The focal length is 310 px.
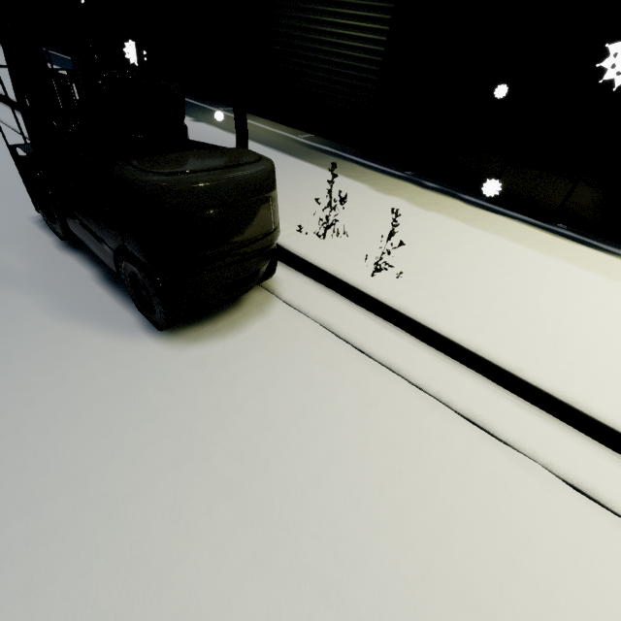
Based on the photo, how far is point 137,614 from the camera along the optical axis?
124 cm

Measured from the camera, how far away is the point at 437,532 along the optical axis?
5.27ft

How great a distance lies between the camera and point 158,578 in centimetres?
132

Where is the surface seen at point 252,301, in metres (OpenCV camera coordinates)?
(-0.51, -0.08, 2.75)

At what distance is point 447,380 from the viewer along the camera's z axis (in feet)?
7.48

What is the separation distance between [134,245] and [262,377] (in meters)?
1.17

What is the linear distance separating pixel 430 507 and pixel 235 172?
2.24m

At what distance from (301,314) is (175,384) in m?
1.15

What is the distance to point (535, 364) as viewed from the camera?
7.24ft

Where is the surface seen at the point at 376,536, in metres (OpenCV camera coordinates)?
(0.33, 1.13, 1.55)

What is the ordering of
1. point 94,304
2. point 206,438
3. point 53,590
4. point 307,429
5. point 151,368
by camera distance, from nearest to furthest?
point 53,590 < point 206,438 < point 307,429 < point 151,368 < point 94,304

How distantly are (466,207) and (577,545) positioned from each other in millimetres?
4259

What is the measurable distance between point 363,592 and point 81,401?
71.3 inches

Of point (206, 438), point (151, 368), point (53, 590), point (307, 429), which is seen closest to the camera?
point (53, 590)

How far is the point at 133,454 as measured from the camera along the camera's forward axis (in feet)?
5.50

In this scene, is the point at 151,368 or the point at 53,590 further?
the point at 151,368

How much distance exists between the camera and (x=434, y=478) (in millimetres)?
1805

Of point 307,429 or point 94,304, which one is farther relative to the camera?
point 94,304

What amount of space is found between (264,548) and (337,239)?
268 cm

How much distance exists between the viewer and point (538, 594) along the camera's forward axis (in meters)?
1.48

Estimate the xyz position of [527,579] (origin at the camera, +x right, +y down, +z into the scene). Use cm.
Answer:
(106, 132, 152)

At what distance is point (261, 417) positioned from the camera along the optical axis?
1939 mm
